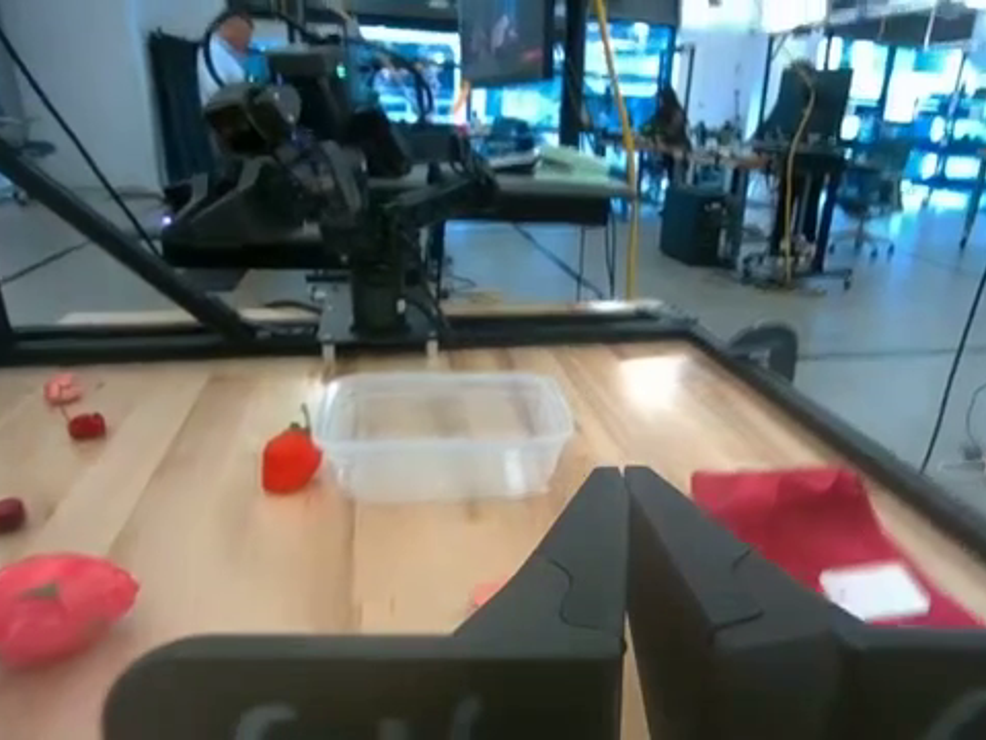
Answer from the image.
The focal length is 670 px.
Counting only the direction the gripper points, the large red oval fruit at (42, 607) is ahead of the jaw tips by 14.3 cm.
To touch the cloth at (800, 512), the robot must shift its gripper 13.4 cm to the right, 16.6 cm down and 25.5 cm forward.
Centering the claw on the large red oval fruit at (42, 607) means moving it 24.4 cm to the left and 14.5 cm down.
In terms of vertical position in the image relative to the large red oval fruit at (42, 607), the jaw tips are further up.
